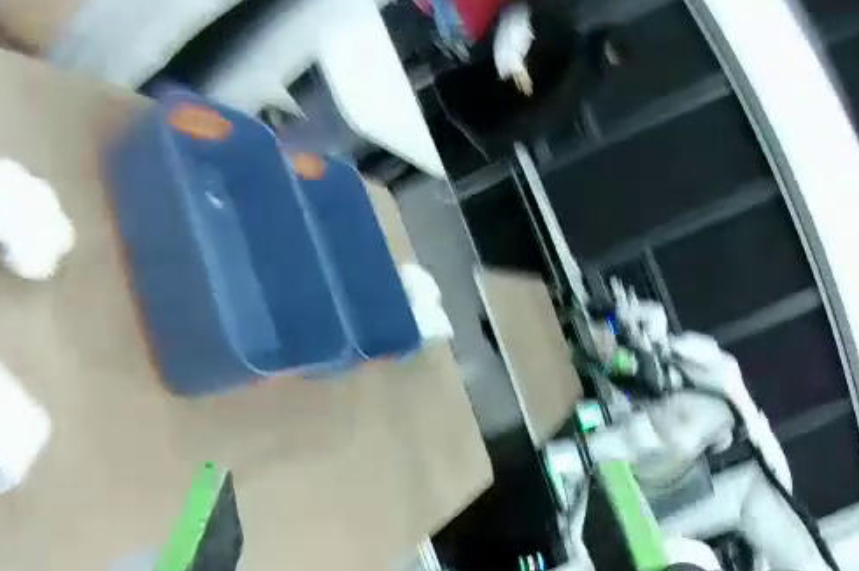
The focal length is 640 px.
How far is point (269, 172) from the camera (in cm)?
69.8
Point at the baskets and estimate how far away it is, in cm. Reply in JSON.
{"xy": [239, 267], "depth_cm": 68.5}
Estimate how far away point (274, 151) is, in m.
0.692
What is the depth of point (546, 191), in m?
5.005
